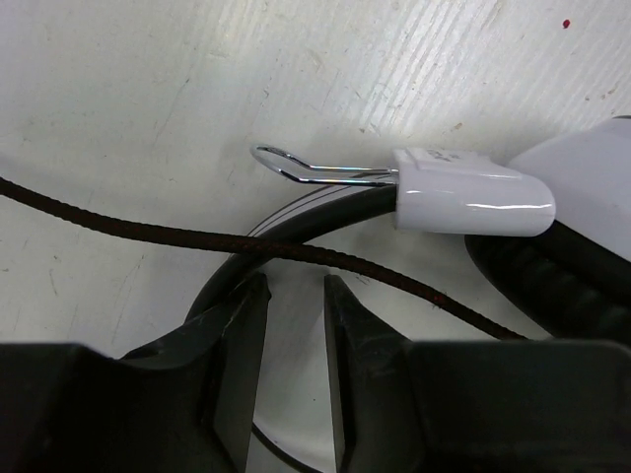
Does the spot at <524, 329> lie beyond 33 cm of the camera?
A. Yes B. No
B
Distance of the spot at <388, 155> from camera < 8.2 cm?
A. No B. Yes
A
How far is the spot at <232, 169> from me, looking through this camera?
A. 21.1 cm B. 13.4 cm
B
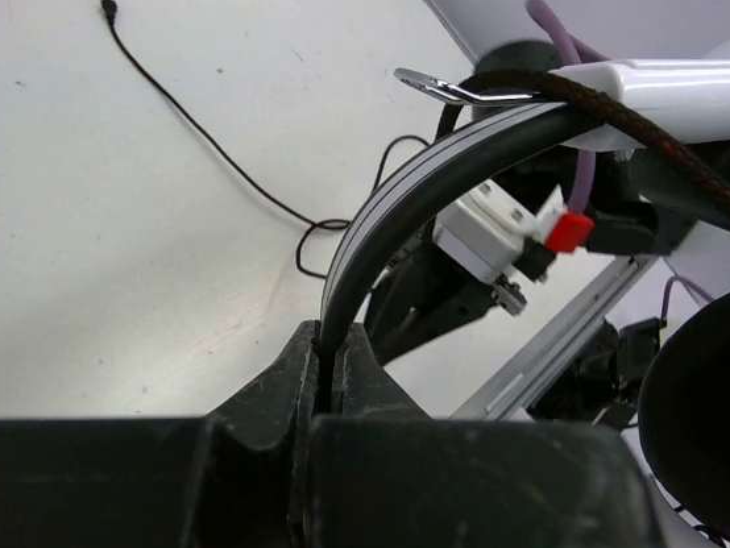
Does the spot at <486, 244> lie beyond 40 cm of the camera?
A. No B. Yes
A
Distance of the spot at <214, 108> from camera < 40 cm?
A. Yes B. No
B
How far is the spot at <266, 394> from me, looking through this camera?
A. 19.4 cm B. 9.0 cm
B
